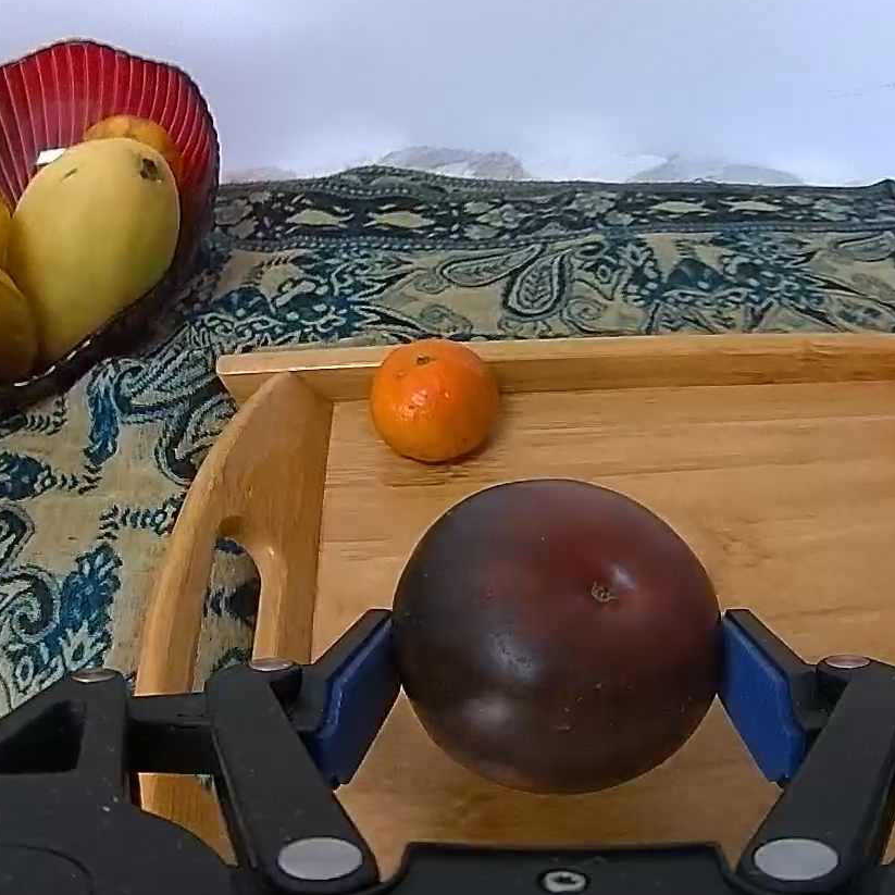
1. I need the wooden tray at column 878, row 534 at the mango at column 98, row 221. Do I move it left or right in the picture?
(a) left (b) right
a
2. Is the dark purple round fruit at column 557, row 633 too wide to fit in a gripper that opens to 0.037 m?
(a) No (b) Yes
b
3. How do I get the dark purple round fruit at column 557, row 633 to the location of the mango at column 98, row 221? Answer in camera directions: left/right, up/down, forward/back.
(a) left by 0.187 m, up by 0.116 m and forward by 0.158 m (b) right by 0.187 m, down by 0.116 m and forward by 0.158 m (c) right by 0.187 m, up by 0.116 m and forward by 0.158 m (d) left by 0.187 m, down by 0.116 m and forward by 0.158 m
a
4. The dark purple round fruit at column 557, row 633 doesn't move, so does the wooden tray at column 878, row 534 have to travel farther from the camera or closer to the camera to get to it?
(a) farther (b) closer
b
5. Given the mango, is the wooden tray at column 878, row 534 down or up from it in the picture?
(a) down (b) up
a
